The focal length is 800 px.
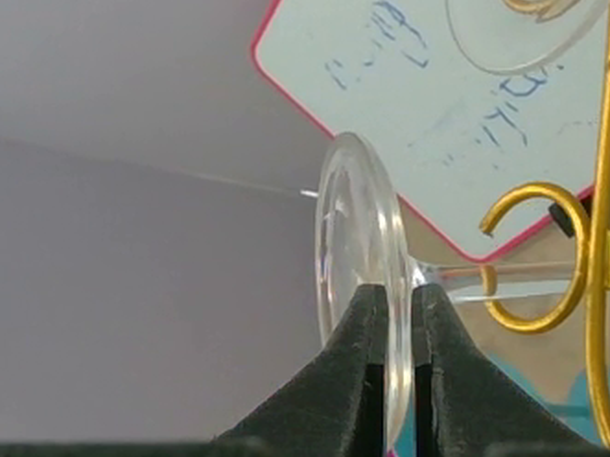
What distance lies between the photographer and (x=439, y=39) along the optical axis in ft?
1.97

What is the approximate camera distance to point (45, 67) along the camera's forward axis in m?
0.85

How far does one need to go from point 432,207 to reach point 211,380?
40.2cm

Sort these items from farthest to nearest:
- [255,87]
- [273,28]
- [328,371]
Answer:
1. [255,87]
2. [273,28]
3. [328,371]

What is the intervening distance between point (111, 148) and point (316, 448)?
98.1 cm

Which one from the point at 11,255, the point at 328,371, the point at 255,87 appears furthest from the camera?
the point at 11,255

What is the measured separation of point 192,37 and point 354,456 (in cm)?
76.1

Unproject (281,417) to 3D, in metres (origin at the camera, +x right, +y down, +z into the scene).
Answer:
(-0.002, 0.020, 0.086)

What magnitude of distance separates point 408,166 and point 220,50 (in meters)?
0.24

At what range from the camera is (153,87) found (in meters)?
0.89

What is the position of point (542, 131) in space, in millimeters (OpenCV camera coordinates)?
(184, -75, 599)

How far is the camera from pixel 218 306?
1.03 metres

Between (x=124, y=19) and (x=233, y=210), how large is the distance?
14.38 inches

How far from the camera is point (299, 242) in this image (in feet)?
3.64

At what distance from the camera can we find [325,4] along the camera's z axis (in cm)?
65.1

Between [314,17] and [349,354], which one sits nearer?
[349,354]

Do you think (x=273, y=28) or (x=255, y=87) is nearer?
(x=273, y=28)

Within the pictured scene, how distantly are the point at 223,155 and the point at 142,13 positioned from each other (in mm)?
289

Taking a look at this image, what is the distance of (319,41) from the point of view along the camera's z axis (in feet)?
2.24

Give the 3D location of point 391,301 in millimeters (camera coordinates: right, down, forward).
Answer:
(15, 12, 131)

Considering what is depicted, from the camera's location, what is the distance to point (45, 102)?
3.022 ft

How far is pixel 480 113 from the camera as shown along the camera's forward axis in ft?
2.06

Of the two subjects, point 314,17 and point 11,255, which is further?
point 11,255
